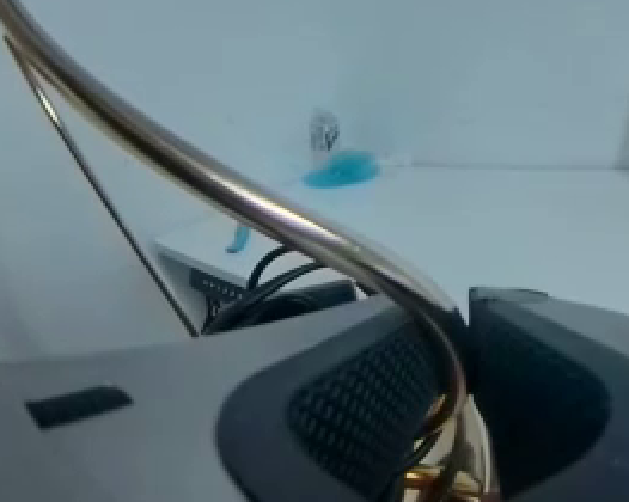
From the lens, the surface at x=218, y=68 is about 0.71 meters away.
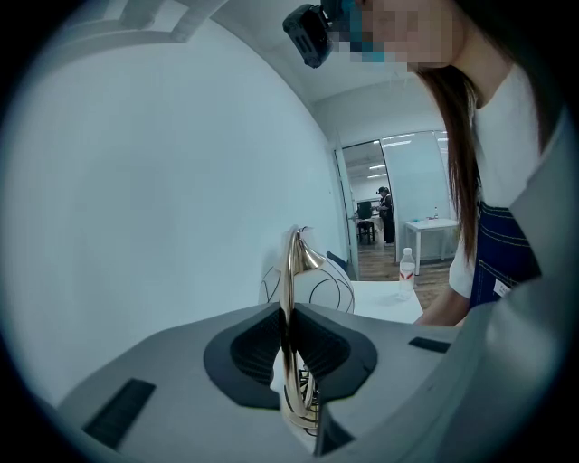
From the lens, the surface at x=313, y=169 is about 1.24 meters away.
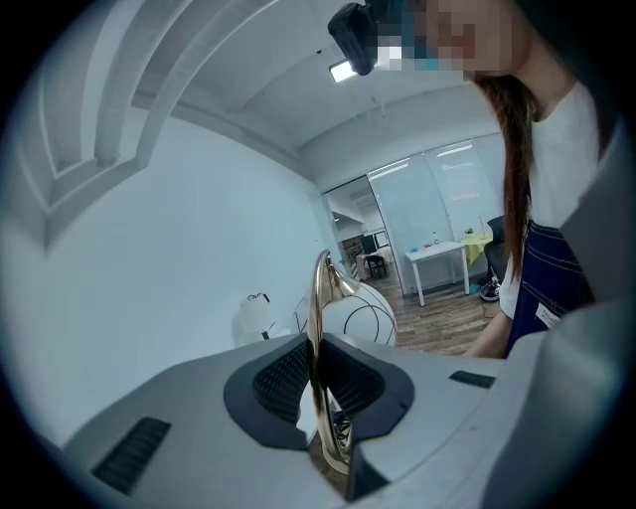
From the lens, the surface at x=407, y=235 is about 2.37 meters away.
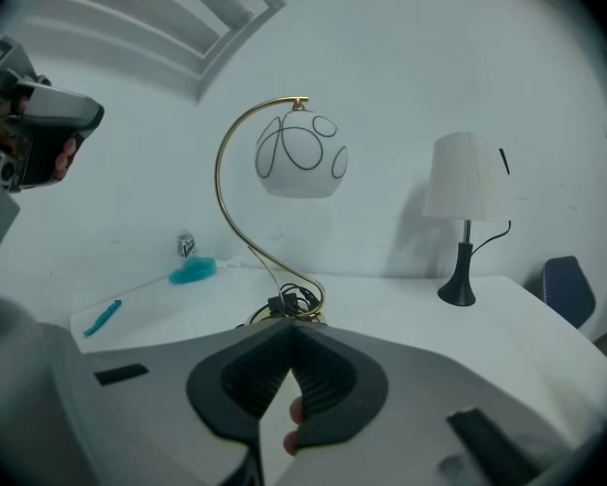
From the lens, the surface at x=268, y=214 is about 0.57 meters away.
